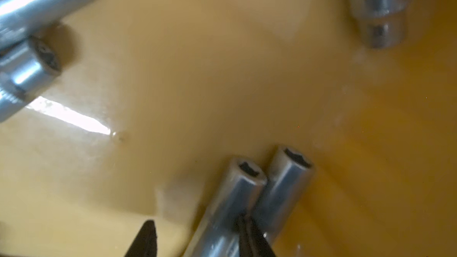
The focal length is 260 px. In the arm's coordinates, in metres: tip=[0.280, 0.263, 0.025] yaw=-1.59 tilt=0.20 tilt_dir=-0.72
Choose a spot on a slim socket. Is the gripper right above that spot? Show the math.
Slim socket: at (227, 214)
Spot straight below the gripper: (205, 235)
Gap right in the picture ≈ 0.008 m
Gap up in the picture ≈ 0.009 m
Picture right, in the arm's axes = (cos(yaw), sin(yaw)) = (cos(-1.59), sin(-1.59)) = (-0.019, -1.000)
Picture up, in the arm's axes = (-sin(yaw), cos(yaw)) = (1.000, -0.019)
Move = gap right × picture right + gap up × picture up = 0.008 × (-0.019, -1.000) + 0.009 × (1.000, -0.019) = (0.009, -0.008) m
New position = tip + move = (0.280, 0.263) + (0.009, -0.008) = (0.289, 0.255) m
Distance to move = √(0.009² + (-0.008)²) = 0.012 m
Lined up (within 0.02 m)? 0.012 < 0.02, so yes
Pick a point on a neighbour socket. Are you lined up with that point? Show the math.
Neighbour socket: at (283, 181)
Spot straight below the gripper: (205, 235)
Gap right in the picture ≈ 0.028 m
Gap up in the picture ≈ 0.021 m
Picture right, in the arm's axes = (cos(yaw), sin(yaw)) = (cos(-1.59), sin(-1.59)) = (-0.019, -1.000)
Picture up, in the arm's axes = (-sin(yaw), cos(yaw)) = (1.000, -0.019)
Move = gap right × picture right + gap up × picture up = 0.028 × (-0.019, -1.000) + 0.021 × (1.000, -0.019) = (0.020, -0.028) m
New position = tip + move = (0.280, 0.263) + (0.020, -0.028) = (0.300, 0.235) m
Distance to move = √(0.020² + (-0.028)²) = 0.034 m
Lined up (within 0.02 m)? 0.034 ≥ 0.02, so no
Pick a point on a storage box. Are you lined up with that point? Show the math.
Storage box: at (203, 22)
Spot straight below the gripper: (205, 235)
Gap right in the picture ≈ 0.001 m
Gap up in the picture ≈ 0.071 m
Picture right, in the arm's axes = (cos(yaw), sin(yaw)) = (cos(-1.59), sin(-1.59)) = (-0.019, -1.000)
Picture up, in the arm's axes = (-sin(yaw), cos(yaw)) = (1.000, -0.019)
Move = gap right × picture right + gap up × picture up = 0.001 × (-0.019, -1.000) + 0.071 × (1.000, -0.019) = (0.071, -0.002) m
New position = tip + move = (0.280, 0.263) + (0.071, -0.002) = (0.351, 0.261) m
Distance to move = √(0.071² + (-0.002)²) = 0.071 m
Lined up (within 0.02 m)? 0.071 ≥ 0.02, so no
